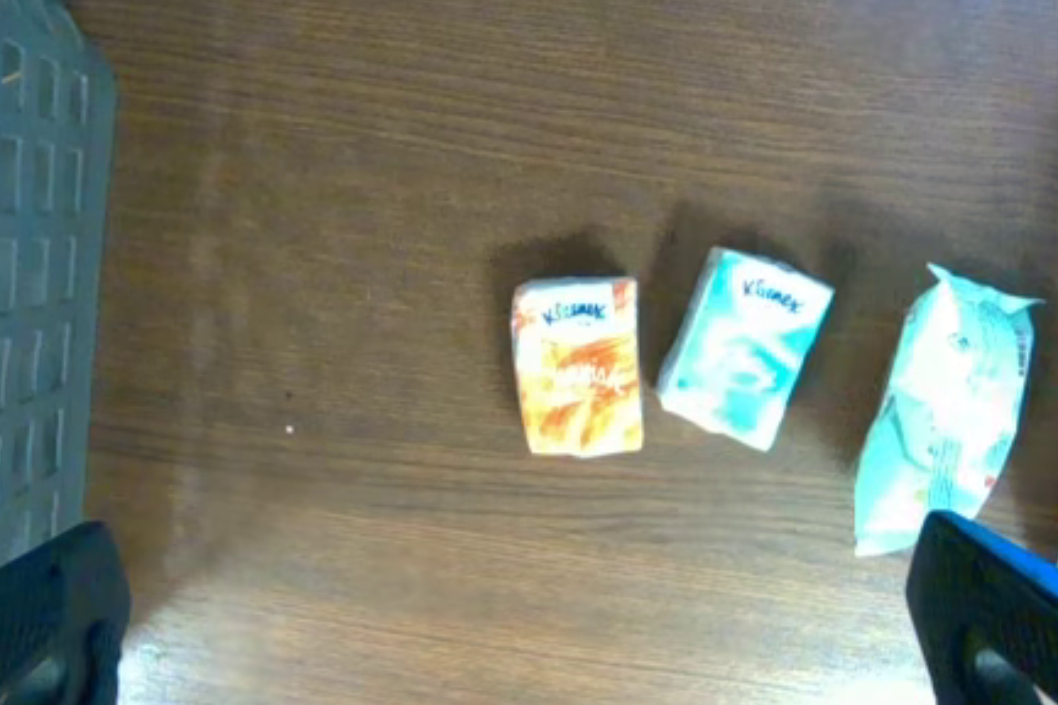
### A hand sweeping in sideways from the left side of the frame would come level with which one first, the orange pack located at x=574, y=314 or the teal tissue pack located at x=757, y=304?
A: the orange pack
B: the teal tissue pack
A

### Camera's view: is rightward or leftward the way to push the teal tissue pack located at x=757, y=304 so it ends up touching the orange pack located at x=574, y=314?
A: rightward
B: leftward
B

